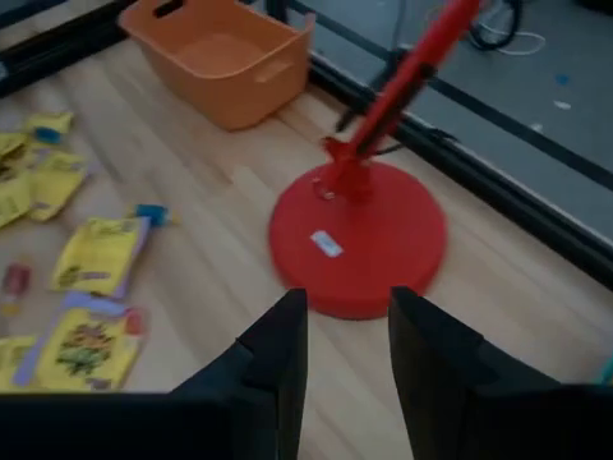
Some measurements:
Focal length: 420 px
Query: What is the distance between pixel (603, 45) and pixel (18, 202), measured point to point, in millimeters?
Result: 2211 millimeters
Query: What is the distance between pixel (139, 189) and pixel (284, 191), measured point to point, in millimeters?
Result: 156 millimeters
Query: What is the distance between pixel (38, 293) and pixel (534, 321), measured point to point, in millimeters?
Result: 406 millimeters
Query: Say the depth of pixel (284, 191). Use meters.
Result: 0.368 meters
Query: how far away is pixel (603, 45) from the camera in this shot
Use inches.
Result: 70.2 inches
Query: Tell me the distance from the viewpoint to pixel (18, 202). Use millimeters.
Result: 406 millimeters
